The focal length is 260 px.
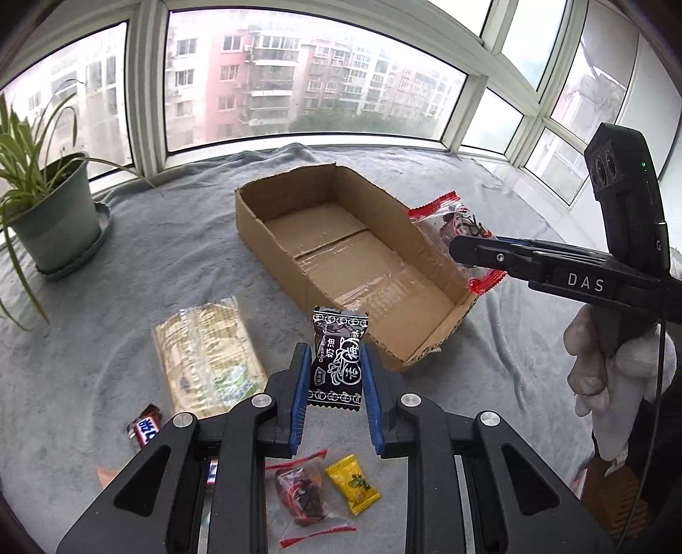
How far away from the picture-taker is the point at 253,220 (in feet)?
0.80

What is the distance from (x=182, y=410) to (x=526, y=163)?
1715mm

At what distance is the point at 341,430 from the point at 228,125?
524 millimetres

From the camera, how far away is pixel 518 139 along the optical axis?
1006mm

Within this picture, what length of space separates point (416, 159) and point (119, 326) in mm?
725

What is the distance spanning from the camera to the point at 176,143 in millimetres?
372

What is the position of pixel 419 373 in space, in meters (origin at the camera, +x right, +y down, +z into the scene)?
(0.083, 0.089, 0.240)

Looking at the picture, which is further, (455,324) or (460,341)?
(460,341)

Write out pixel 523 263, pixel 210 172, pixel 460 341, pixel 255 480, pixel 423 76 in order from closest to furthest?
1. pixel 255 480
2. pixel 523 263
3. pixel 460 341
4. pixel 210 172
5. pixel 423 76

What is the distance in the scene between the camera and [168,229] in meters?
0.29

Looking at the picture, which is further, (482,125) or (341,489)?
(482,125)

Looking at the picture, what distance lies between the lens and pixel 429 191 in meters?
0.51

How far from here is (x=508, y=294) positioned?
13.71 inches

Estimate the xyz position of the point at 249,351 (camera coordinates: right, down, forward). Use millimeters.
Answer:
(-65, 52, 186)

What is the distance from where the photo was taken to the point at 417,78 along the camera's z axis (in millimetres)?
525

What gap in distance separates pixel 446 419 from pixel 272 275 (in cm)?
23.6

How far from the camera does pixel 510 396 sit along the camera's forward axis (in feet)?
0.77

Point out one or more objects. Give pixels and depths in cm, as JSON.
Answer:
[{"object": "bread pack", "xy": [205, 357], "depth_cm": 17.0}, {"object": "chocolate bar", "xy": [144, 425], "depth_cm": 13.9}, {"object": "black candy sachet", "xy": [339, 362], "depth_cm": 11.6}, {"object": "yellow candy", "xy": [353, 483], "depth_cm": 15.6}]
